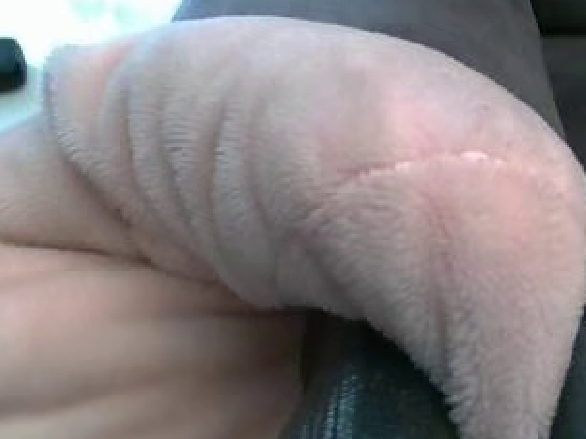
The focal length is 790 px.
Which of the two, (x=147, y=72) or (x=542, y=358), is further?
(x=147, y=72)

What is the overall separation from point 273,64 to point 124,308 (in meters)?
0.042

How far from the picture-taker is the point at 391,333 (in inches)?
2.53

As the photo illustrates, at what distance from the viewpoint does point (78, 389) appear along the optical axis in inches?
4.07

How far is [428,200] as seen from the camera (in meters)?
0.061

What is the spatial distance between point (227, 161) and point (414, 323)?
0.096 ft

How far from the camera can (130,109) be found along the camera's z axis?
0.096 m

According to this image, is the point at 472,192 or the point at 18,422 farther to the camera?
the point at 18,422

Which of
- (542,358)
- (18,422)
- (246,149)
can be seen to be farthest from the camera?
(18,422)

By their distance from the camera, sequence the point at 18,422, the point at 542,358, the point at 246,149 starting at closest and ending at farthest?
the point at 542,358, the point at 246,149, the point at 18,422

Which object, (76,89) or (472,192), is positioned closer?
(472,192)

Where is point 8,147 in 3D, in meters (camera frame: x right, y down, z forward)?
(-0.038, -0.010, 0.110)

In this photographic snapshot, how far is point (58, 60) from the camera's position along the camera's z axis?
10.5 centimetres

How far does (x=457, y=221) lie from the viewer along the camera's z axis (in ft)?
0.197

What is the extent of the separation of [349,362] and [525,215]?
20mm

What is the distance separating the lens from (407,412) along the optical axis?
0.060 metres

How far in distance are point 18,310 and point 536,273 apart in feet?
0.236

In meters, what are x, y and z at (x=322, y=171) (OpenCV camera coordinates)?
(0.003, -0.004, 0.067)

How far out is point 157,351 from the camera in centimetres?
10.6

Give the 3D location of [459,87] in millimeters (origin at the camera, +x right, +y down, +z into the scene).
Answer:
(16, -12, 72)

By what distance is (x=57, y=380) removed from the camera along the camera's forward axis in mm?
103

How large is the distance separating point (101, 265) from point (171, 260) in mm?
12
